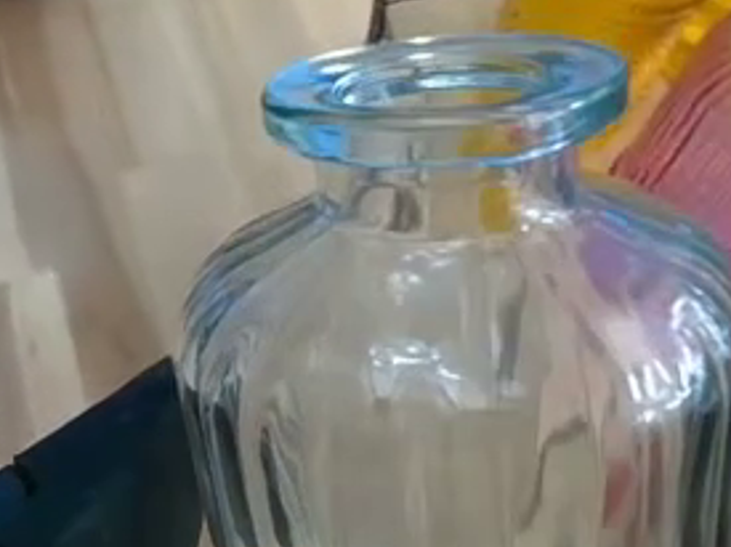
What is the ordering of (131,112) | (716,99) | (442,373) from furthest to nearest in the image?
1. (131,112)
2. (716,99)
3. (442,373)

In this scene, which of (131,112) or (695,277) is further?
(131,112)

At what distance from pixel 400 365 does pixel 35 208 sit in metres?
0.43

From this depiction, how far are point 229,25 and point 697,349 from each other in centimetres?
49.8

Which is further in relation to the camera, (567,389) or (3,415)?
(3,415)

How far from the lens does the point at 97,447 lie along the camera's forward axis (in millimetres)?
78

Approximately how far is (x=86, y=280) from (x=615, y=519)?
40.5 centimetres

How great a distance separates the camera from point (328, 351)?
0.07 meters

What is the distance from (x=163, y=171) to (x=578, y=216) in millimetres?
426

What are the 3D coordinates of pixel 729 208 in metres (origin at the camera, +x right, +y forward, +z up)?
(0.112, 0.264, 0.020)

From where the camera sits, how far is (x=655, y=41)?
282 mm

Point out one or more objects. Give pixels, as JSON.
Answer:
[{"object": "clear vase", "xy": [463, 431]}]

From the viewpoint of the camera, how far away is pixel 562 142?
75mm

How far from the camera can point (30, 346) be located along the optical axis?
424 millimetres

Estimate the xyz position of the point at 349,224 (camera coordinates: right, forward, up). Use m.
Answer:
(-0.001, 0.076, 0.004)

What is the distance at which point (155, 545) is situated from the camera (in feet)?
0.27

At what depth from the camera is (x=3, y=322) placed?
428 millimetres

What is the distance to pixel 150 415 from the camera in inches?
3.44
